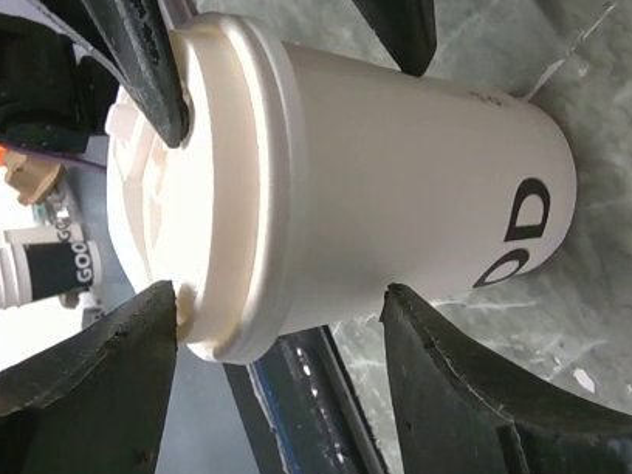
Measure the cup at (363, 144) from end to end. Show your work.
Real size ≈ 12.4 cm
Edges: (110, 225), (510, 97)
Size in pixels = √((510 − 110)² + (225 − 97)²) = 420 px
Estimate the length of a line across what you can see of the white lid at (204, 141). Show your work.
Real size ≈ 7.8 cm
Edges: (204, 17), (204, 357)
Size in pixels = 357 − 17 = 340 px
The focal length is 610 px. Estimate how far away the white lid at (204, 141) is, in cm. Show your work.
Distance from the camera = focal length × real size ÷ size in pixels = 610 × 7.8 ÷ 340 = 14.0 cm
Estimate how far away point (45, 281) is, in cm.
79.4
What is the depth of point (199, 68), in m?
0.128
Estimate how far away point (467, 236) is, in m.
0.159
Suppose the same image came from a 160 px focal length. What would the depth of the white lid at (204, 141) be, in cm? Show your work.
Distance from the camera = focal length × real size ÷ size in pixels = 160 × 7.8 ÷ 340 = 3.7 cm
